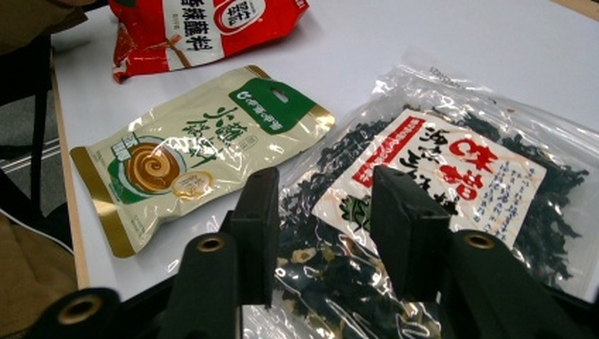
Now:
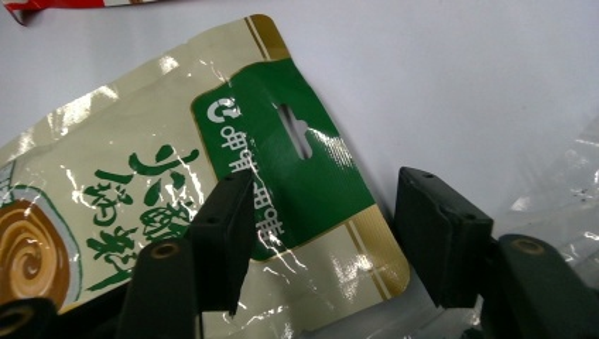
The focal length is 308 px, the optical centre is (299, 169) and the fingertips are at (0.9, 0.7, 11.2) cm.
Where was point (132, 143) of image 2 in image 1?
[202, 110]
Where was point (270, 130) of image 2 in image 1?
[267, 97]
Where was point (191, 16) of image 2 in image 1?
[216, 69]
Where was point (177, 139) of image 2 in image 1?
[225, 105]
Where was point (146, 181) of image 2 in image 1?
[214, 120]
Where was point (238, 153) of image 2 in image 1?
[255, 106]
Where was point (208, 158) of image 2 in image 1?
[242, 109]
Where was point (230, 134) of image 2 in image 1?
[250, 101]
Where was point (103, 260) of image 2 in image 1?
[196, 156]
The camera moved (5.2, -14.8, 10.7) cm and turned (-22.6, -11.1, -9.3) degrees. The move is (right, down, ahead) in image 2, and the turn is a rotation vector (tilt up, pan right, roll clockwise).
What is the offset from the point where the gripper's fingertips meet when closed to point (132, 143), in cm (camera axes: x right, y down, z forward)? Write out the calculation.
In image 1: (202, 110)
Lens distortion: small
Without the rotation = (202, 110) rotated by (22.6, 11.1, 9.3) degrees = (277, -41)
Shift in y = -41 - 143 = -184 px
Pixels from centre = -41 - 169 = -210 px
Depth = (focal length * move down - pixels from centre * move ahead) / shift = (308 * (-14.8) - (-210) * 10.7) / (-184) = (-4558.4 - (-2247)) / (-184) = -2311.4 / (-184) = 12.6 cm
Right of the camera = (x - centre x) * depth / focal length = (132 - 299) * 12.6 / 308 = -6.8 cm
Down from the camera = (y - centre y) * depth / focal length = (143 - 169) * 12.6 / 308 = -1.1 cm
Offset = (right, down, depth) - fingertips = (-6.8, -1.1, 12.6) - (0.9, 0.7, 11.2) = (-7.7, -1.8, 1.4) cm
If I closed now, would that point be between the fingertips? no
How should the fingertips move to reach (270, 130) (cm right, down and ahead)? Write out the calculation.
In image 1: (267, 97)
Lens distortion: small
Without the rotation = (267, 97) rotated by (22.6, 11.1, 9.3) degrees = (353, -53)
Shift in y = -53 - 130 = -183 px
Pixels from centre = -53 - 169 = -222 px
Depth = (focal length * move down - pixels from centre * move ahead) / shift = (308 * (-14.8) - (-222) * 10.7) / (-183) = (-4558.4 - (-2375.4)) / (-183) = -2183 / (-183) = 11.9 cm
Right of the camera = (x - centre x) * depth / focal length = (270 - 299) * 11.9 / 308 = -1.1 cm
Down from the camera = (y - centre y) * depth / focal length = (130 - 169) * 11.9 / 308 = -1.5 cm
Offset = (right, down, depth) - fingertips = (-1.1, -1.5, 11.9) - (0.9, 0.7, 11.2) = (-2.0, -2.2, 0.7) cm
If I closed now, would that point be between the fingertips? no
